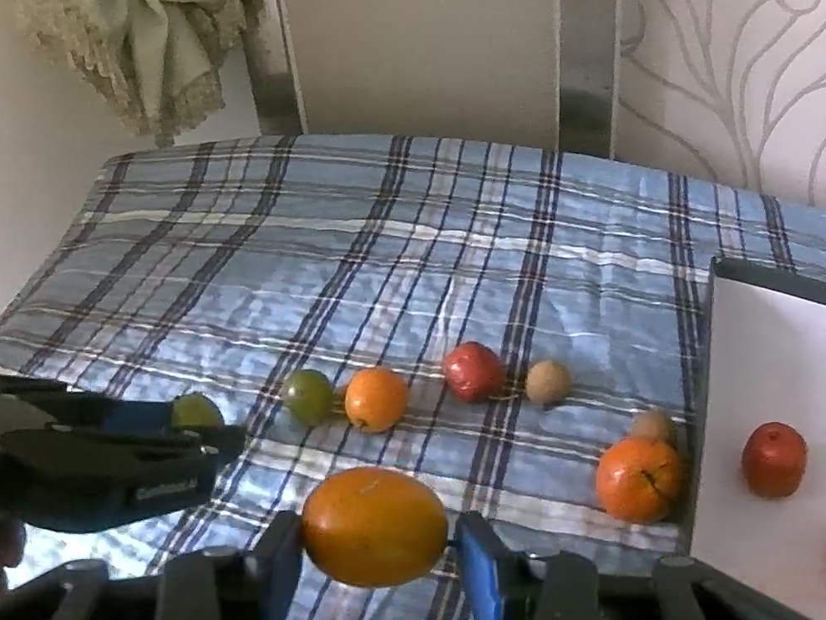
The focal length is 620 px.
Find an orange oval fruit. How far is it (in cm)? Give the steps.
Pixel: (372, 525)
Edge pixels: (374, 467), (374, 586)
Size in the image = 586 - 467 = 119 px
True size: about 2.7 cm
Depth = focal length * true size / size in the image = 620 * 2.7 / 119 = 14.1 cm
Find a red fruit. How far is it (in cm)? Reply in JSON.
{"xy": [775, 450], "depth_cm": 23.5}
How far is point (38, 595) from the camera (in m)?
0.073
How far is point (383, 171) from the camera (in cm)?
50.1
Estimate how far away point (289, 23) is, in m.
0.582
